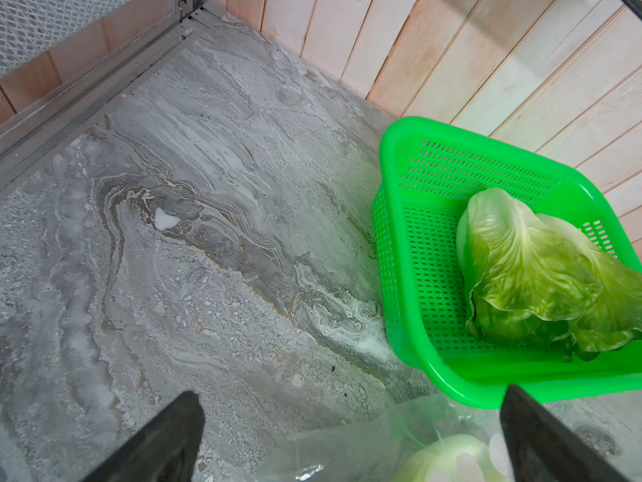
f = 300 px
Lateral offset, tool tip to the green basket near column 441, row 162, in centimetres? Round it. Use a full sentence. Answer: The left-right offset of the green basket near column 441, row 162 with respect to the end effector is 11 centimetres right.
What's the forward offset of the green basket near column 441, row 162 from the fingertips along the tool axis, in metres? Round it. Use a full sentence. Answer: The fingertips would draw level with the green basket near column 441, row 162 after a forward move of 0.29 metres.
